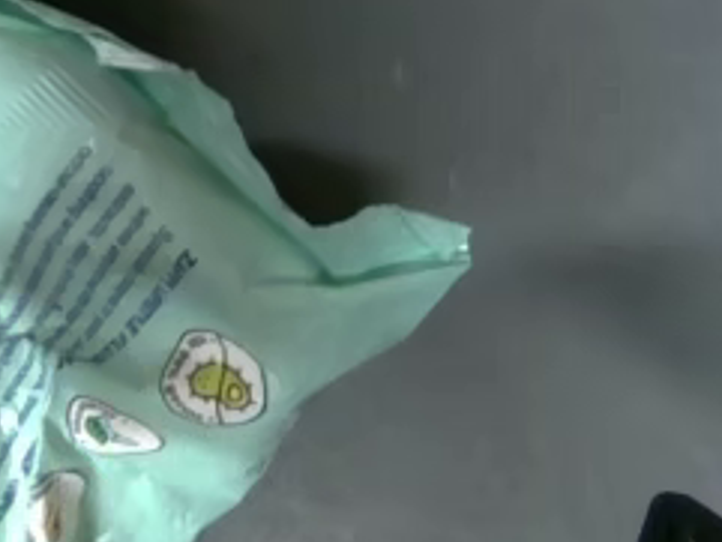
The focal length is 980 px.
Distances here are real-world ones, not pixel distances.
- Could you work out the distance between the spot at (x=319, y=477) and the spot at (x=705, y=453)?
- 4.9 centimetres
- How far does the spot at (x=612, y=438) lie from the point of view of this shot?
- 13.4 centimetres
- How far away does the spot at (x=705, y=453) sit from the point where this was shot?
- 13.2 centimetres
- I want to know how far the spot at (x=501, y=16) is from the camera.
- 12.8 centimetres
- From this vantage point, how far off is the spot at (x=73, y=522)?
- 12.4 centimetres
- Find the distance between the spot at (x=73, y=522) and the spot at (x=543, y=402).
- 6.3 centimetres
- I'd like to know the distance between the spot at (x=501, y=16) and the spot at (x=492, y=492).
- 6.3 centimetres
